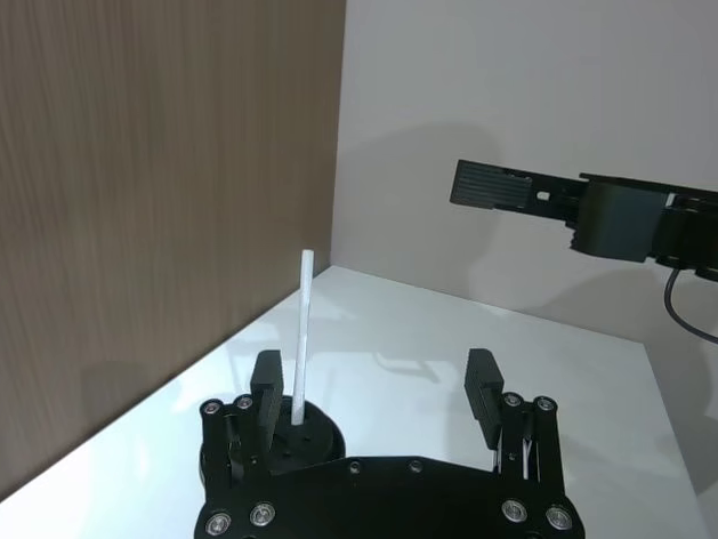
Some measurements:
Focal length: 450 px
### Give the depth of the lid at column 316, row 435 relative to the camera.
0.277 meters

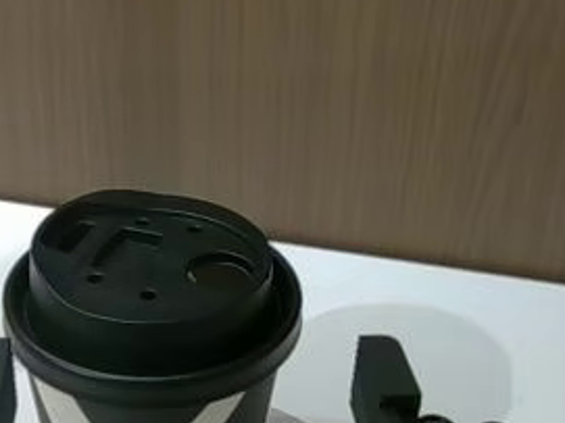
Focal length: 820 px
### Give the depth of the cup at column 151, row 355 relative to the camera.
0.213 meters

